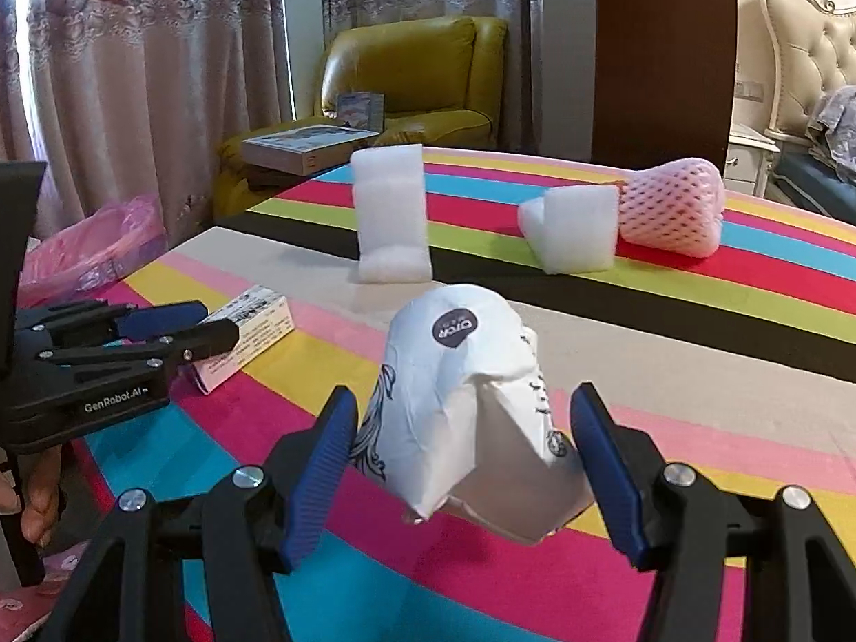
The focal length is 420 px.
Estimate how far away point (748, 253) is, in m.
0.301
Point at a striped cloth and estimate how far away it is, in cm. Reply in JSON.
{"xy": [808, 355], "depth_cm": 19.1}
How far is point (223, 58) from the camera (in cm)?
124.5
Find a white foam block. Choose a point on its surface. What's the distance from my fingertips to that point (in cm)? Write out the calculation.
Where the fingertips would meet: pixel (470, 404), depth ≈ 12.9 cm
White foam block: pixel (388, 178), depth ≈ 28.0 cm
Ahead = object depth - fingertip depth = 28.0 - 12.9 = 15.1 cm
Right of the fingertips ≈ -5.5 cm
Down from the fingertips ≈ -11.2 cm
Distance = √(ahead² + right² + down²) = √(15.1² + (-5.5)² + (-11.2)²) = 19.6 cm
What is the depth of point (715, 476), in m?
0.140
